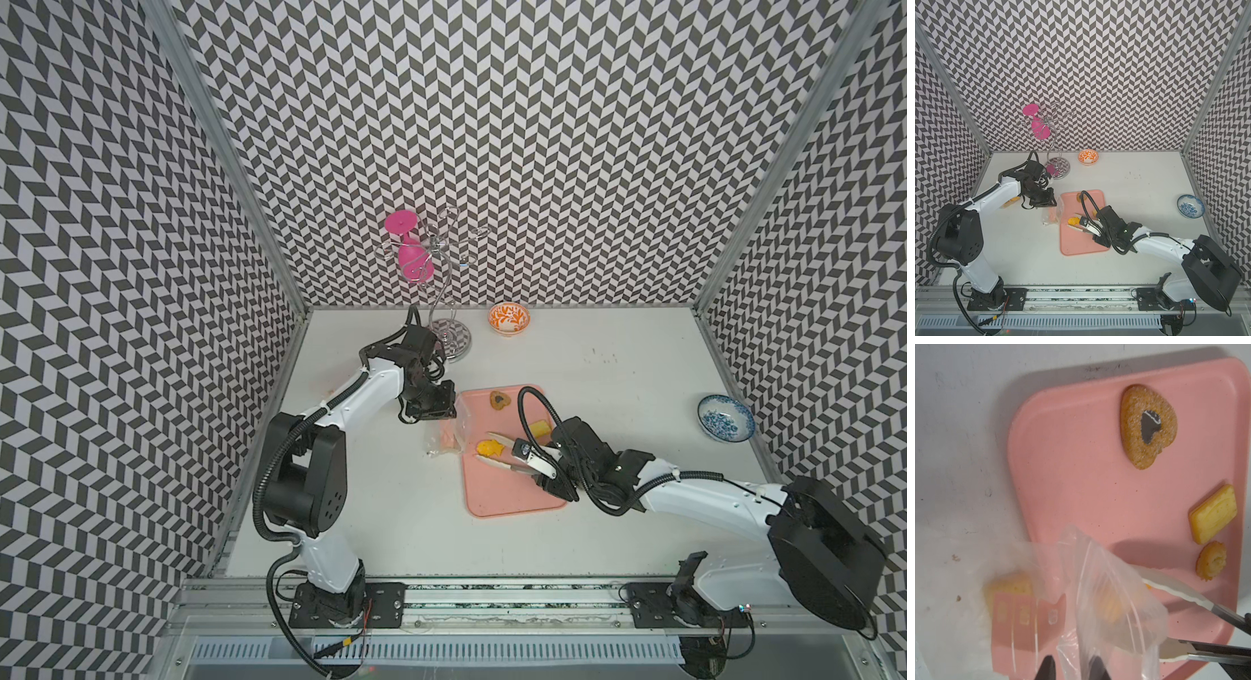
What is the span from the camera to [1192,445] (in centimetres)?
21.7

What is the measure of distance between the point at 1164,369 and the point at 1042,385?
3.62 inches

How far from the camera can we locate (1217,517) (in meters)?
0.236

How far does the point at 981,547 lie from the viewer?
146 millimetres

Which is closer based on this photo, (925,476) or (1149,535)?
(925,476)

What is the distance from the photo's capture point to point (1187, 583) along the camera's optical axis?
25.1 centimetres

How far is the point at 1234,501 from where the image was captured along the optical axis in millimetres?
244

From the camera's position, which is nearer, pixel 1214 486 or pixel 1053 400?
pixel 1053 400

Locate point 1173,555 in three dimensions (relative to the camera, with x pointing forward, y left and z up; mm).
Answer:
(233, -88, -42)

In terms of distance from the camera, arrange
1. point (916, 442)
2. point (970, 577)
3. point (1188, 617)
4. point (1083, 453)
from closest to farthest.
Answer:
point (916, 442)
point (970, 577)
point (1083, 453)
point (1188, 617)

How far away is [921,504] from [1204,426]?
9.05 inches

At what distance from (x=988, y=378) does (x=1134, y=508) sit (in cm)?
13.8

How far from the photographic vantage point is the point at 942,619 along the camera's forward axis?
141 millimetres

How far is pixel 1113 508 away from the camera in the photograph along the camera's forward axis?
0.621 feet

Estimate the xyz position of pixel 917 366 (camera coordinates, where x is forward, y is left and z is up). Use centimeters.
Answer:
(11.6, 8.7, 7.1)

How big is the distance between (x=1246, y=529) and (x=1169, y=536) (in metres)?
0.126

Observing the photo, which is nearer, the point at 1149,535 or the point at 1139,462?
the point at 1139,462

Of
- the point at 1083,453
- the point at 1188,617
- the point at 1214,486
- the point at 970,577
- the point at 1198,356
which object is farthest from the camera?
the point at 1188,617

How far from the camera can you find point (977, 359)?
129 millimetres

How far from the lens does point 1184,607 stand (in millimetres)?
259

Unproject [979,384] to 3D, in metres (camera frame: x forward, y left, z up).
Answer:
(0.131, 0.060, 0.068)

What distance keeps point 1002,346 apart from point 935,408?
51 millimetres

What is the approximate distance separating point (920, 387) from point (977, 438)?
35mm
